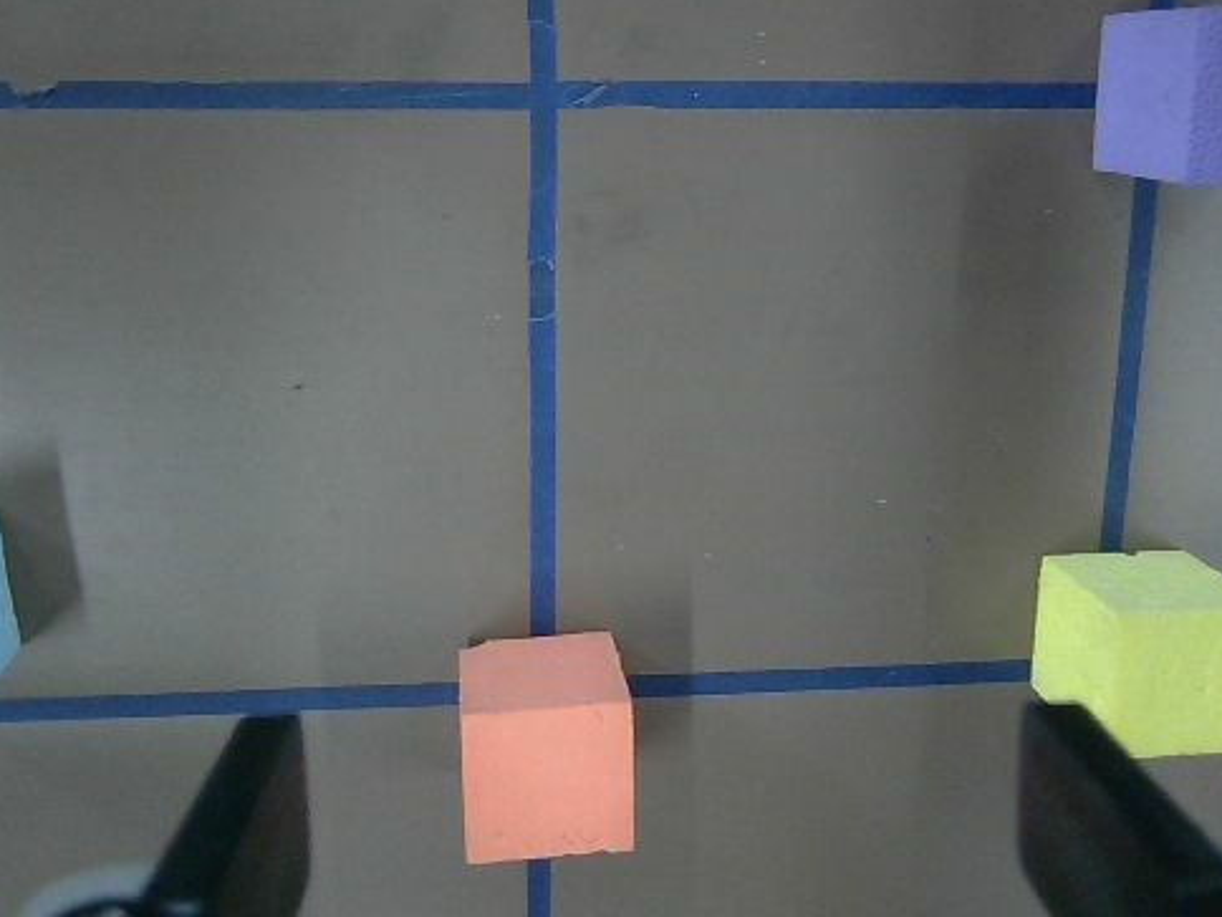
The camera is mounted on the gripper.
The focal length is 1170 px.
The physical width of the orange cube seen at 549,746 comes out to 6.1cm.
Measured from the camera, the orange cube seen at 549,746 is 41.8cm away.
